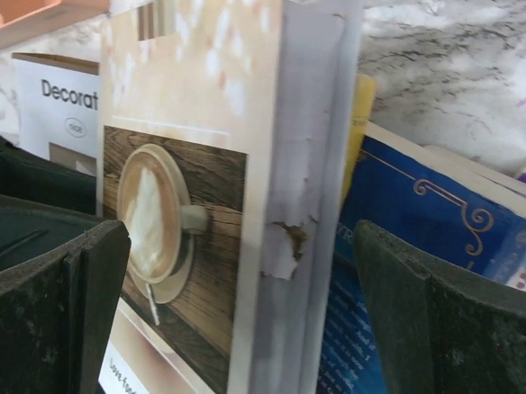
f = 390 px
Question: lateral offset of the blue book at [456, 214] from the gripper fingers?
Answer: 3.1 inches right, approximately.

Question: How far would my fingertips travel in a straight line to get to the yellow book at [366, 88]?
Answer: That's about 3.1 inches.

Question: How far is the fingertip position from the white book at [227, 66]?
Answer: The white book at [227, 66] is 2.4 inches away.

